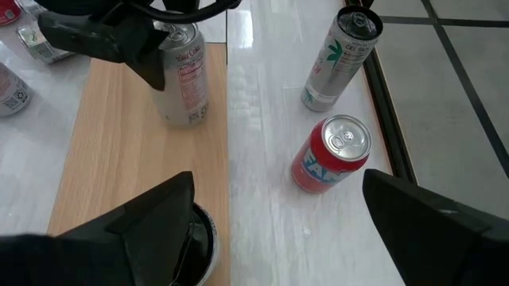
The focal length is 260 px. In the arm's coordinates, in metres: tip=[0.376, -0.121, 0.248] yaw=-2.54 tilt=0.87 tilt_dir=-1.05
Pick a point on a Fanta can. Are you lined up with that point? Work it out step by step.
Fanta can: pixel (330, 154)
Spot straight below the gripper: (245, 251)
Offset right in the picture: about 0.077 m
Offset up in the picture: about 0.081 m
Picture right, in the arm's axes = (cos(yaw), sin(yaw)) = (cos(-2.54), sin(-2.54)) = (-0.824, -0.566)
Picture up, in the arm's axes = (-sin(yaw), cos(yaw)) = (0.566, -0.824)
Move = offset right * picture right + offset up * picture up = 0.077 * (-0.824, -0.566) + 0.081 * (0.566, -0.824) = (-0.018, -0.110) m
Goal = tip + move = (0.376, -0.121) + (-0.018, -0.110) = (0.358, -0.231) m
Length of the move = sqrt((-0.018)^2 + (-0.110)^2) = 0.111 m
Lined up (within 0.02 m)? 0.111 >= 0.02, so no
